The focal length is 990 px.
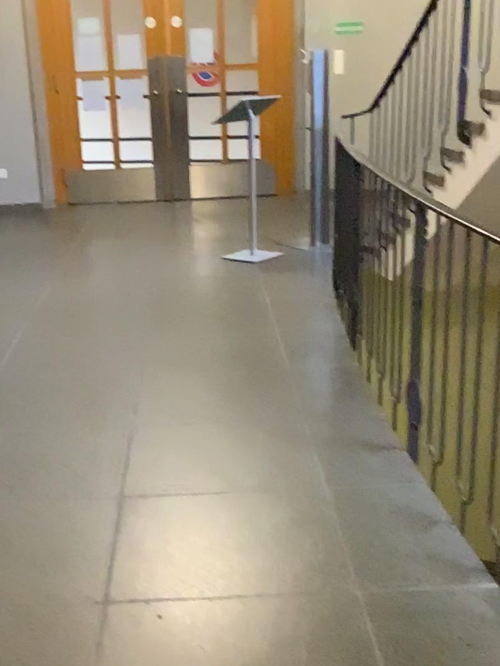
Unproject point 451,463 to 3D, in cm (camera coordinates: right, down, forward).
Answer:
(64, 42, 314)

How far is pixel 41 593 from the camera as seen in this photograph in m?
2.67

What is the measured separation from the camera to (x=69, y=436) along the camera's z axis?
382 cm

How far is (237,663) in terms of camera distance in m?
2.34

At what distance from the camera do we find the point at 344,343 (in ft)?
16.3

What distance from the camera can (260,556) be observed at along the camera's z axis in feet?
9.39

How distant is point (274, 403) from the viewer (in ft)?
13.6

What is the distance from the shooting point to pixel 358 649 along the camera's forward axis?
2393 millimetres

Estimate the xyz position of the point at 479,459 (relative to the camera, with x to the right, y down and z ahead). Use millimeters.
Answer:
(661, 366, 2865)

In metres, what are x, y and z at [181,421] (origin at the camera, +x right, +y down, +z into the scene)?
(-0.27, 0.36, 3.94)

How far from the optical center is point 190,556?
113 inches

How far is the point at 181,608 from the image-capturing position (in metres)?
2.59
